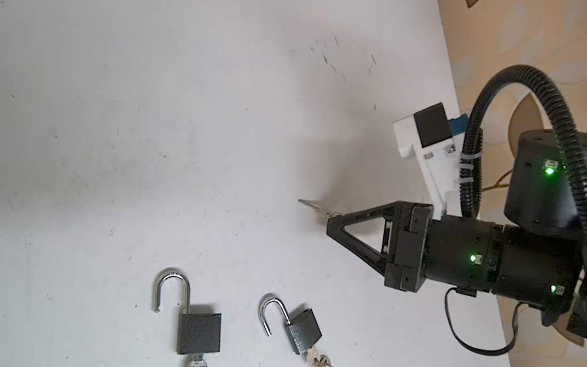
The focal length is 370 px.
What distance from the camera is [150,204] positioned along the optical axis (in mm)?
292

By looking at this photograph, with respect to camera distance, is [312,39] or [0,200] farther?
[312,39]

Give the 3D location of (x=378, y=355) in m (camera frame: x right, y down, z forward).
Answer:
(0.098, 0.184, 0.401)

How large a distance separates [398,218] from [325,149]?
14.5 centimetres

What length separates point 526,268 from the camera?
0.267 metres

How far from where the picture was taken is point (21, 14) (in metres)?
0.275

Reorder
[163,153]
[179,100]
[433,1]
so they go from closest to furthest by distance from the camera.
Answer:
[163,153] → [179,100] → [433,1]

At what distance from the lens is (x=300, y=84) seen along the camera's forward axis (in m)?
0.426

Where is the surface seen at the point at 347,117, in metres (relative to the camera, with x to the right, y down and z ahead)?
(0.068, -0.073, 0.463)

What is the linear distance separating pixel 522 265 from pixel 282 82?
28.0 centimetres

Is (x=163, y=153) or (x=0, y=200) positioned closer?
(x=0, y=200)

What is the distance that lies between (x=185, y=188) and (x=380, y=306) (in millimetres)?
256

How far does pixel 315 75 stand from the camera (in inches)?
17.55

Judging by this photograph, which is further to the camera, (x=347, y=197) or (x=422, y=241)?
(x=347, y=197)

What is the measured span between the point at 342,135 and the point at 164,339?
287 millimetres

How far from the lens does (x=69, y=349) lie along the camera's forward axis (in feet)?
0.775

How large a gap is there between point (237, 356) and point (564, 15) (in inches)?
26.83

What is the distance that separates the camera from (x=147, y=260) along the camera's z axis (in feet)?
0.918

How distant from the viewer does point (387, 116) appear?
516 mm

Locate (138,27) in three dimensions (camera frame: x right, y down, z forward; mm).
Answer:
(-125, -116, 325)

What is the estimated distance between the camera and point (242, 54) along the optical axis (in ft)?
1.263

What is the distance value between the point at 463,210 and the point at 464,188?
1.9 cm

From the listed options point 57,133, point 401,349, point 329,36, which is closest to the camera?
point 57,133
